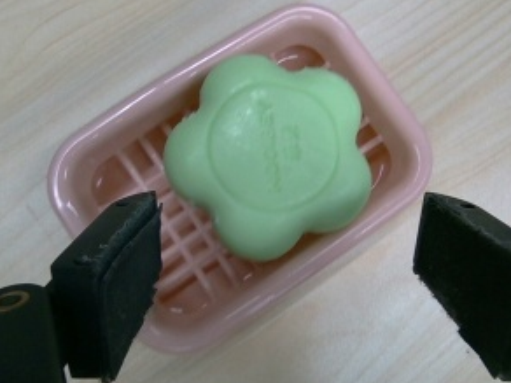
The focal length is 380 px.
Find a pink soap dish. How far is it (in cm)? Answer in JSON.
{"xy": [98, 170], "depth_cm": 14.0}
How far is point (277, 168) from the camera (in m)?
0.110
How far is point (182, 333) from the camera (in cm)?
12.4
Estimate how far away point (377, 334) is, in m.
0.157
